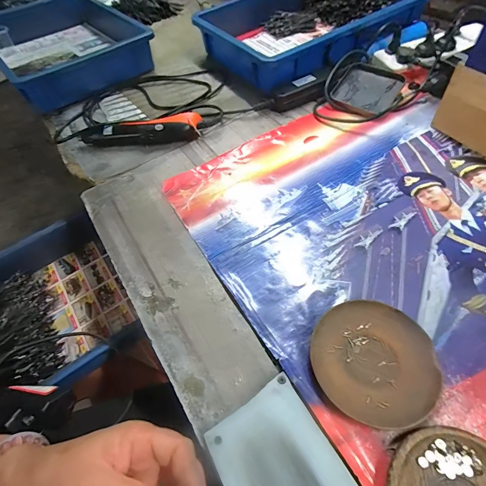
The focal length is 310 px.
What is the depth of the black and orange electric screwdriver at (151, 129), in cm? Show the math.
Opposite edges: (80, 140), (221, 120)
Actual size parallel to the image plane ≈ 24.7 cm
Apparent size = √((221 - 80)² + (140 - 120)²) = 142 px
Distance from the camera = focal length · actual size / apparent size = 310 · 24.7 / 142 = 53.9 cm
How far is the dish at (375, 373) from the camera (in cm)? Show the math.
Opposite edges: (311, 365), (438, 365)
Actual size parallel to the image plane ≈ 12.4 cm
Apparent size = 438 - 311 = 127 px
Distance from the camera = focal length · actual size / apparent size = 310 · 12.4 / 127 = 30.3 cm
